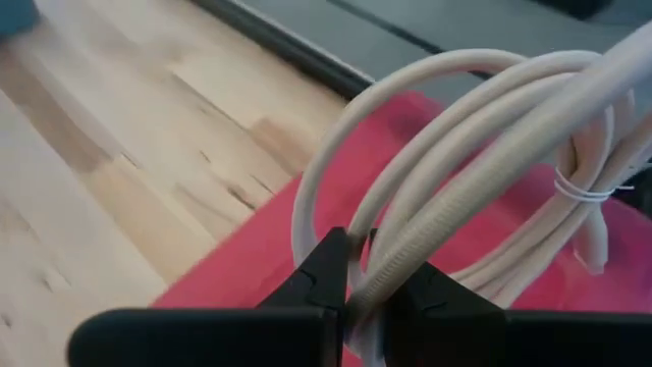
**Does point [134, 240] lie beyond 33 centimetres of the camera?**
no

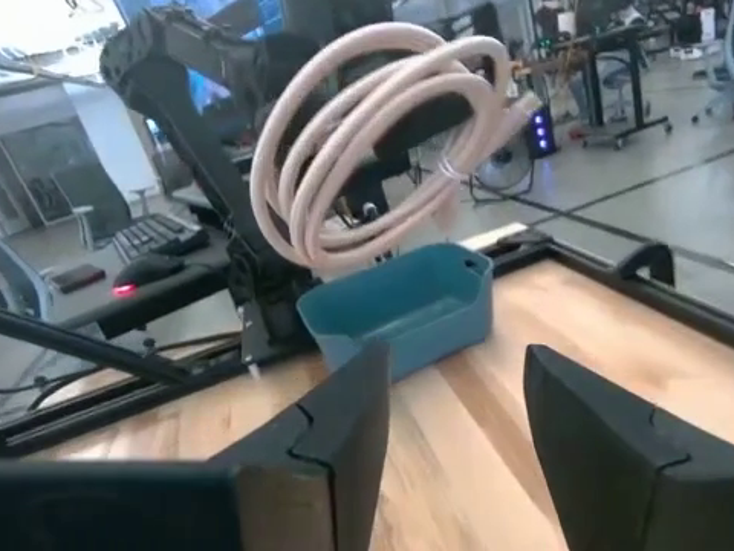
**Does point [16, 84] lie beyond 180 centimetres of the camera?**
yes

